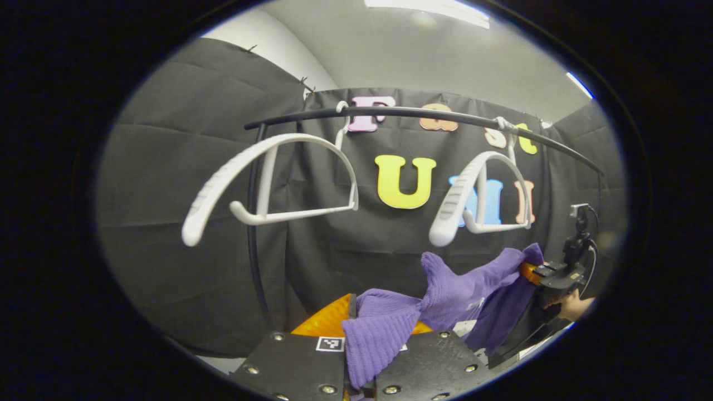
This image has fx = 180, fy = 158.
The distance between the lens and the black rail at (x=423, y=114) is 0.235 m.
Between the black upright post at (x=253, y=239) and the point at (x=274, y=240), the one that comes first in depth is the black upright post at (x=253, y=239).
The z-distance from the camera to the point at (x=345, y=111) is 0.257 m.
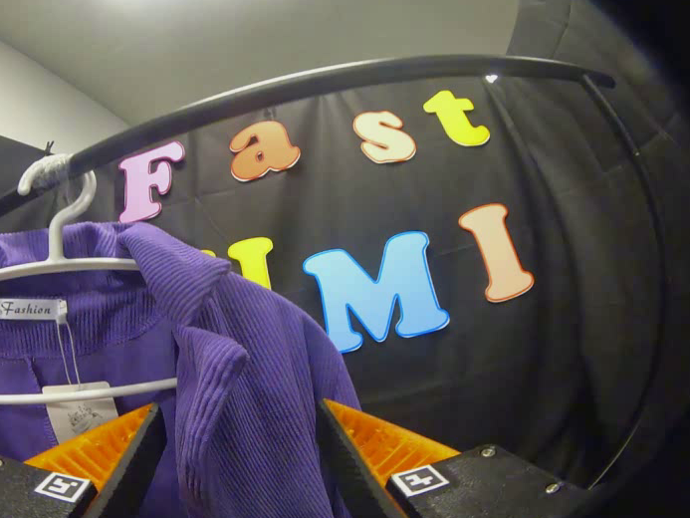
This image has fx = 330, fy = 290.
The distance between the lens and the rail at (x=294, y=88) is 0.153 m.
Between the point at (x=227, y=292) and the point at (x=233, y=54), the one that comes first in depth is the point at (x=227, y=292).
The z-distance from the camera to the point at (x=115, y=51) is 1.608 m.
